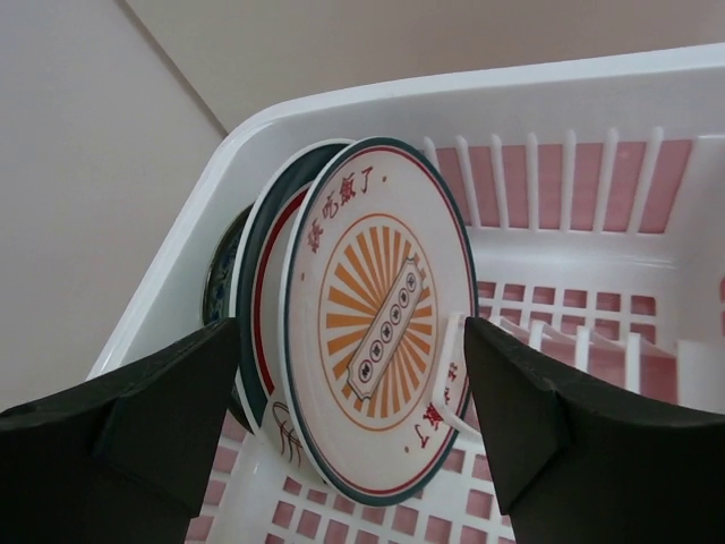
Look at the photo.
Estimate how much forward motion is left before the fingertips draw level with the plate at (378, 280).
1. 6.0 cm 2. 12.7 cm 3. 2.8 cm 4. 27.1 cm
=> 1
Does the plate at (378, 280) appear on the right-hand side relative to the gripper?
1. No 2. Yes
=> 2
